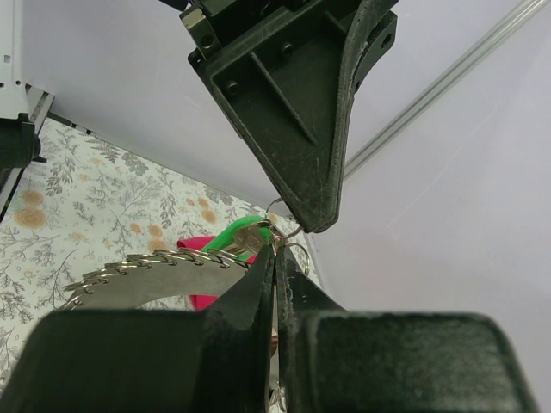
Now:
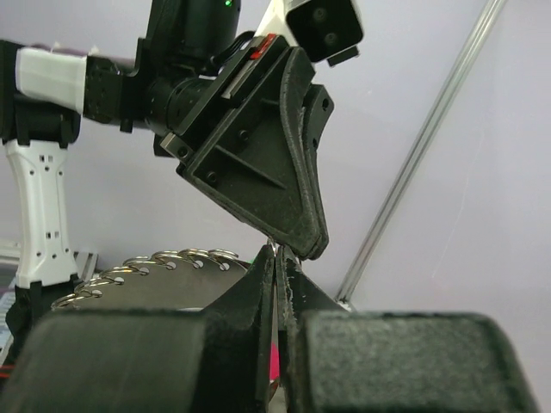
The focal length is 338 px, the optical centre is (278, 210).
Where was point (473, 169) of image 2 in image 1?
[469, 139]
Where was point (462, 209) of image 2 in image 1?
[441, 174]
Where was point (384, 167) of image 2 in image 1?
[385, 105]
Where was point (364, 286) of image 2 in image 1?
hidden
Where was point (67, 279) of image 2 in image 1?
[16, 117]
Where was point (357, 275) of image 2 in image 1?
hidden
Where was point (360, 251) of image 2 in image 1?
hidden
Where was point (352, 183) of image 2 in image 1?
hidden
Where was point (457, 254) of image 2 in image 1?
[418, 214]
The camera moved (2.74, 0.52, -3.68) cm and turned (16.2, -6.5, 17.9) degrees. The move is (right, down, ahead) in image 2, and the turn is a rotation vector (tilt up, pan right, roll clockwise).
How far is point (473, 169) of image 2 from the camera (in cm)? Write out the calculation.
Match in image 1: (469, 139)
Lens distortion: small
Corrected for the turn = (469, 139) rotated by (-16.2, 6.5, -17.9) degrees = (495, 170)
Shift in x = 495 - 473 = 22 px
Pixels from centre = 495 - 278 = 217 px
Depth = (focal length * move right - pixels from centre * move ahead) / shift = (338 * 2.74 - 217 * (-3.68)) / 22 = (926.12 - (-798.56)) / 22 = 1724.68 / 22 = 78.4 cm
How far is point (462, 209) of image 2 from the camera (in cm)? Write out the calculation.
Match in image 1: (441, 174)
Lens distortion: small
Corrected for the turn = (441, 174) rotated by (-16.2, 6.5, -17.9) degrees = (483, 212)
Shift in x = 483 - 462 = 21 px
Pixels from centre = 483 - 278 = 205 px
Depth = (focal length * move right - pixels from centre * move ahead) / shift = (338 * 2.74 - 205 * (-3.68)) / 21 = (926.12 - (-754.4)) / 21 = 1680.52 / 21 = 80.0 cm
